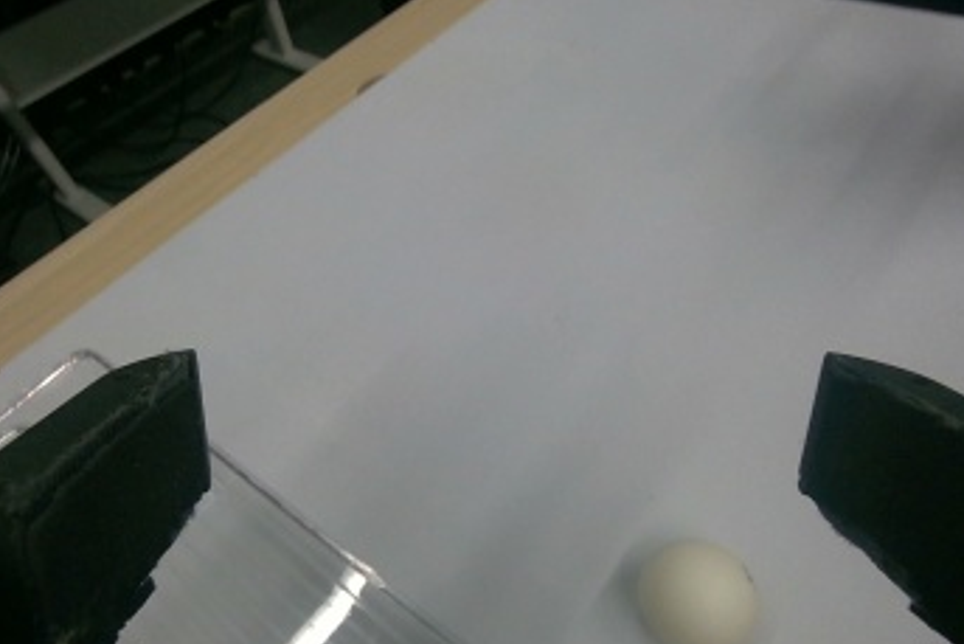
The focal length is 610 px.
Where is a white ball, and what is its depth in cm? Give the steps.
Pixel: (695, 591)
Endpoints: (639, 599), (757, 599)
Size in pixels = 757 - 639 = 118 px
Physical size ≈ 3.9 cm
Distance = focal length × physical size / size in pixels = 610 × 3.9 / 118 = 20.2 cm
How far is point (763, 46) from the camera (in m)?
0.457
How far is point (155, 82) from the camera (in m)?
1.917
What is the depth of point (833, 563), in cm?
24.2
